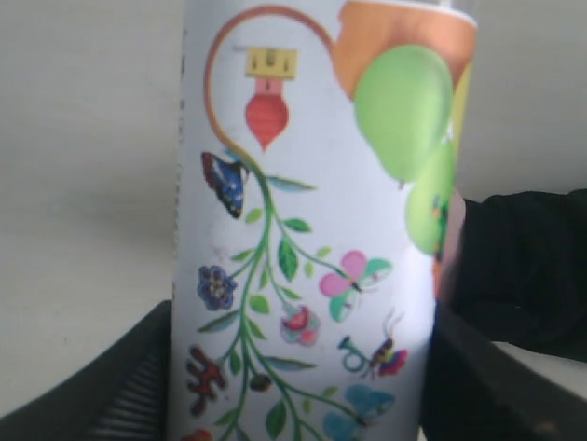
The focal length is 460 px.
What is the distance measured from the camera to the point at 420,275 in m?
0.087

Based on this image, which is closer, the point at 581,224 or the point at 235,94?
the point at 235,94

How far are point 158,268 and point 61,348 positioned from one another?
97mm

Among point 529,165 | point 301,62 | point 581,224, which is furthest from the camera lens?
point 529,165

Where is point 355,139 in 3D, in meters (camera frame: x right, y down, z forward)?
(0.011, -0.014, 0.078)

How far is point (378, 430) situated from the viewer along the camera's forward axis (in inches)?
2.56

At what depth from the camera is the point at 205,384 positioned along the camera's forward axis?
0.089 meters

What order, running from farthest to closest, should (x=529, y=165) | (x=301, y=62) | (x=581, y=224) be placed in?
(x=529, y=165) > (x=581, y=224) > (x=301, y=62)

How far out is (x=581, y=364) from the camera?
0.359 metres

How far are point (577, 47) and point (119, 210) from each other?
392 millimetres

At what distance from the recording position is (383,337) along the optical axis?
0.281 ft

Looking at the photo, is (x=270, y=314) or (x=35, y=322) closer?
(x=270, y=314)

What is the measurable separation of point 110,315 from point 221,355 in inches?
12.37

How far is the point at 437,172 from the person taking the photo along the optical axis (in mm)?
83

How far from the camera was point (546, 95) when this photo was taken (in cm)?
36.9

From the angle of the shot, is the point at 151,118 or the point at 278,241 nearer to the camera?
the point at 278,241

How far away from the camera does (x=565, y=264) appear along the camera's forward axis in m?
0.257

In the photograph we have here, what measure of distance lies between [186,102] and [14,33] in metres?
0.390

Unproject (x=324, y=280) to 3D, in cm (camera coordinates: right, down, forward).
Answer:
(0.6, 1.1, 8.2)

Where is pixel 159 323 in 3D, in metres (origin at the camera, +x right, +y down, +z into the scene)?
(-0.028, 0.021, 0.097)

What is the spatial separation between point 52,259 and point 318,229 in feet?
1.154

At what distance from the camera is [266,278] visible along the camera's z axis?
0.268 feet

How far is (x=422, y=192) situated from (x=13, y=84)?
0.405 meters
